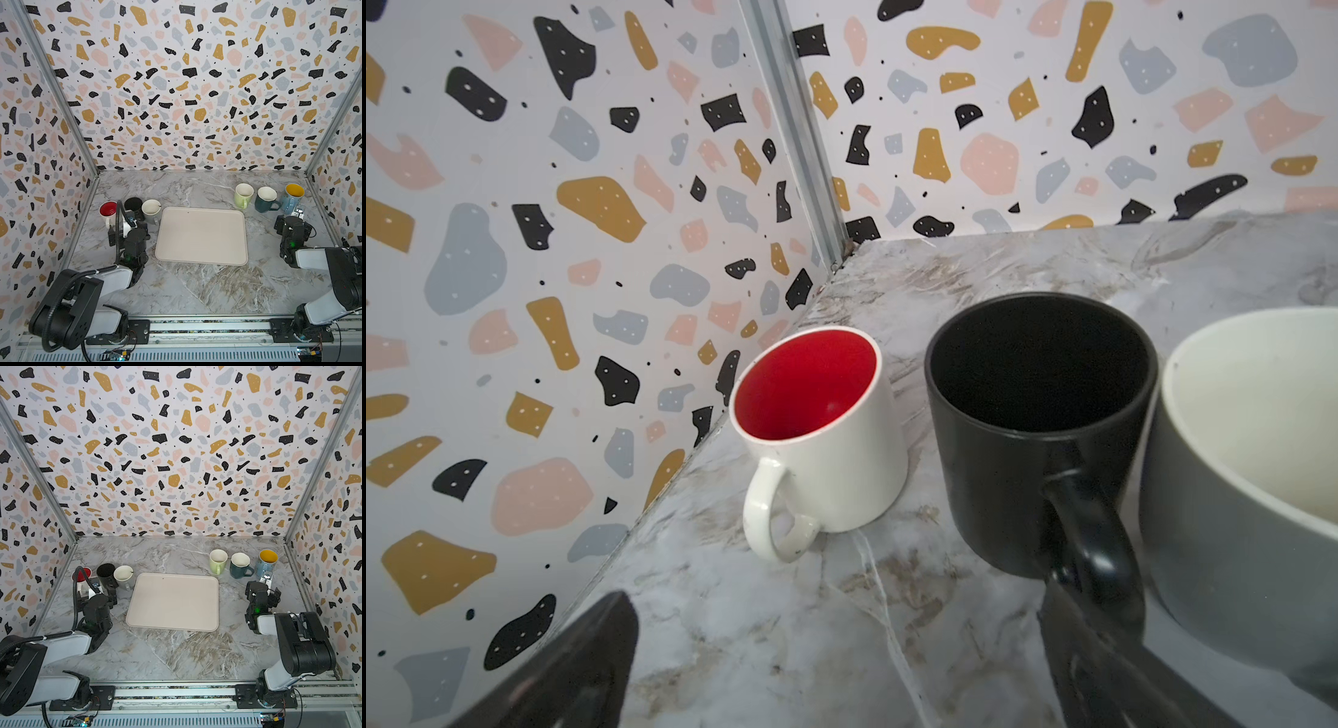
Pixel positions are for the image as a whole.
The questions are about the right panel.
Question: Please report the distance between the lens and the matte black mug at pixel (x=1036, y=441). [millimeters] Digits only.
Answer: 131

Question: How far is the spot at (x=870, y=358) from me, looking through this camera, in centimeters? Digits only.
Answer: 22.1

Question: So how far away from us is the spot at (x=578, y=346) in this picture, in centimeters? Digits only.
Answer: 29.9

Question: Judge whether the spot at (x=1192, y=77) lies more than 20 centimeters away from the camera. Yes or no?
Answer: yes

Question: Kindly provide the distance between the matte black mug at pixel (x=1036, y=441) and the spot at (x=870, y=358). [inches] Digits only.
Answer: 4.2

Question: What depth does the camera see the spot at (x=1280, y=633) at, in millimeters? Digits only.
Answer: 115

